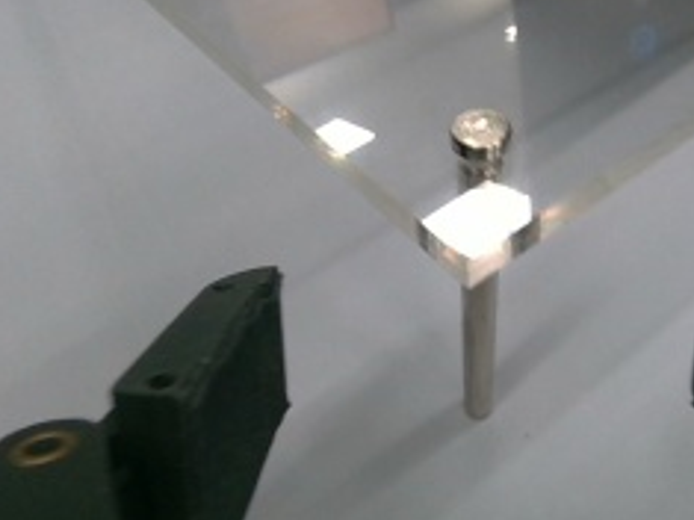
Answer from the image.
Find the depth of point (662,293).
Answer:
It's 14.1cm away.
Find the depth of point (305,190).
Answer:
It's 15.9cm away.
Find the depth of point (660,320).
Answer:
It's 13.8cm away.
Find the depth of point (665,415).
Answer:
It's 12.7cm away.
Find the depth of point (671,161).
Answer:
It's 15.9cm away.
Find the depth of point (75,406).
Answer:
It's 13.5cm away.
